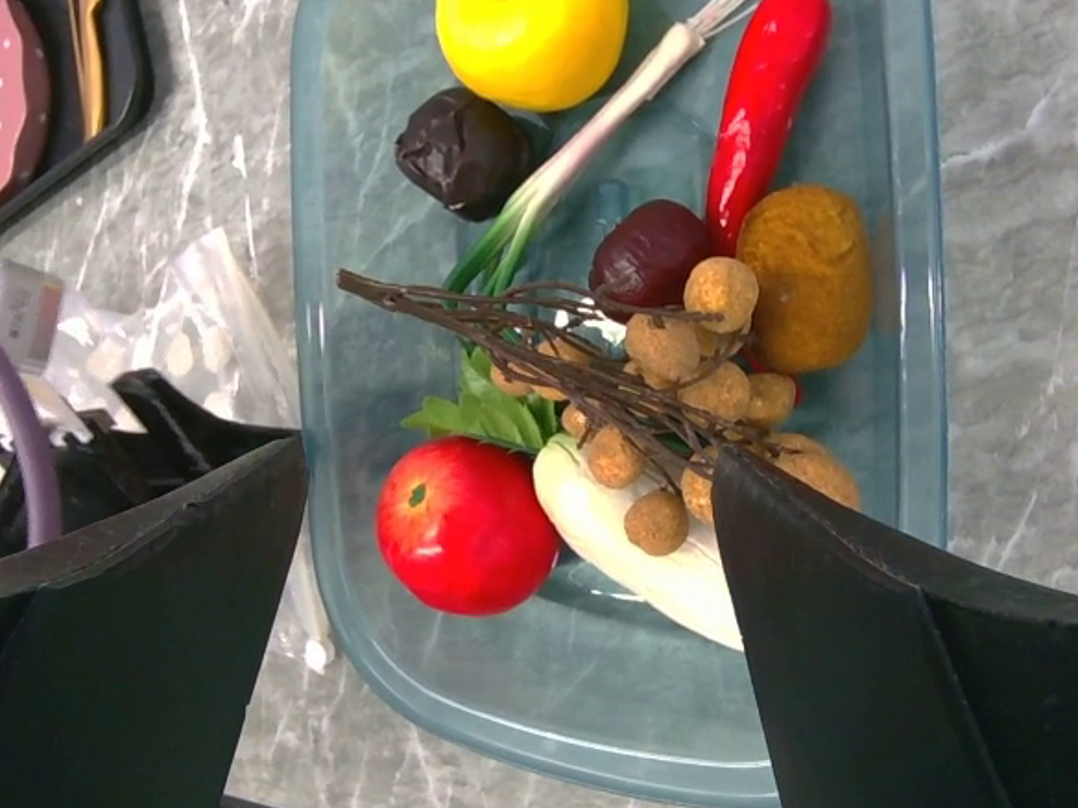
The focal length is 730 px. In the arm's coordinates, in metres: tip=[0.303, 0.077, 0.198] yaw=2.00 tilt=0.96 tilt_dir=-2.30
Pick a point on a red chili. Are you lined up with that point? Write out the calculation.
Red chili: pixel (783, 43)
Where the gripper would land if lowered straight down: (662, 423)
Error right in the picture ≈ 0.024 m
Error up in the picture ≈ 0.137 m
Picture right, in the arm's axes = (cos(yaw), sin(yaw)) = (cos(2.00), sin(2.00)) = (-0.416, 0.909)
Picture up, in the arm's axes = (-sin(yaw), cos(yaw)) = (-0.909, -0.416)
Move = error right × picture right + error up × picture up = 0.024 × (-0.416, 0.909) + 0.137 × (-0.909, -0.416) = (-0.135, -0.035) m
New position = tip + move = (0.303, 0.077) + (-0.135, -0.035) = (0.168, 0.042) m
Distance to move = √((-0.135)² + (-0.035)²) = 0.139 m
Lined up (within 0.02 m)? 0.139 ≥ 0.02, so no
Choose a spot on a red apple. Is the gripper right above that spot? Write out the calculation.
Red apple: pixel (464, 530)
Where the gripper would land if lowered straight down: (662, 423)
Error right in the picture ≈ -0.091 m
Error up in the picture ≈ -0.049 m
Picture right, in the arm's axes = (cos(yaw), sin(yaw)) = (cos(2.00), sin(2.00)) = (-0.416, 0.909)
Picture up, in the arm's axes = (-sin(yaw), cos(yaw)) = (-0.909, -0.416)
Move = error right × picture right + error up × picture up = -0.091 × (-0.416, 0.909) + (-0.049) × (-0.909, -0.416) = (0.082, -0.062) m
New position = tip + move = (0.303, 0.077) + (0.082, -0.062) = (0.385, 0.015) m
Distance to move = √(0.082² + (-0.062)²) = 0.103 m
Lined up (within 0.02 m)? 0.103 ≥ 0.02, so no
